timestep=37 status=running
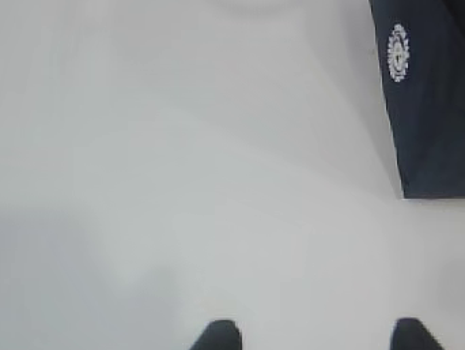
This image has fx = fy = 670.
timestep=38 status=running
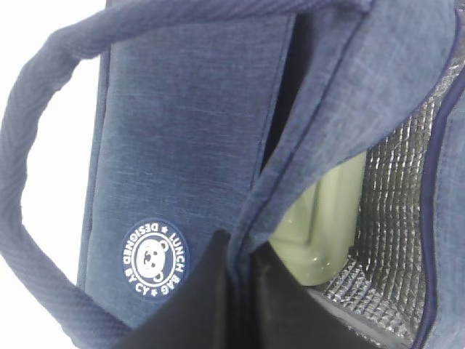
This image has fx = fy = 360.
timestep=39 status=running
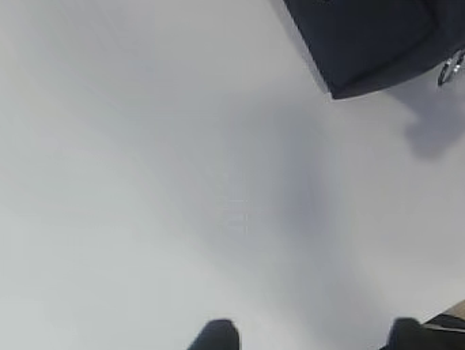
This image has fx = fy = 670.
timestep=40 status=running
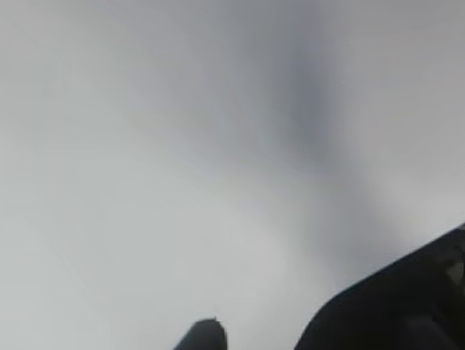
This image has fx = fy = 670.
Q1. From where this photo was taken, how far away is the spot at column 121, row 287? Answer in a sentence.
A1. The camera's distance to the spot at column 121, row 287 comes out to 36.1cm.

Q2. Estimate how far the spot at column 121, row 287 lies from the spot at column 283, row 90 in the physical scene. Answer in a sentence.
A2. The direct distance between the spot at column 283, row 90 and the spot at column 121, row 287 works out to 13.7cm.

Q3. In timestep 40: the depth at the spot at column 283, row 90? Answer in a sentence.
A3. The depth of the spot at column 283, row 90 is 36.7cm.

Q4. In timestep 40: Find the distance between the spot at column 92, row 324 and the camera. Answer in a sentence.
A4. The spot at column 92, row 324 appears at a camera distance of 36.0cm.

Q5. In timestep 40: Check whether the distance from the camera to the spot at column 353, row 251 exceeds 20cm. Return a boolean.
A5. True

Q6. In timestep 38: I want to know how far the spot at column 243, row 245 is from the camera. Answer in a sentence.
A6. Measured from the camera, the spot at column 243, row 245 is 10.2cm away.

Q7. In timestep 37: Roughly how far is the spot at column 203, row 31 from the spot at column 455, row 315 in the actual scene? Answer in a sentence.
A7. A straight line from the spot at column 203, row 31 to the spot at column 455, row 315 would be 29.8cm long.

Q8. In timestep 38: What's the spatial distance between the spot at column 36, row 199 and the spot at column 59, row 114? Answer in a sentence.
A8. The spot at column 36, row 199 and the spot at column 59, row 114 sit about 5.7cm from each other.

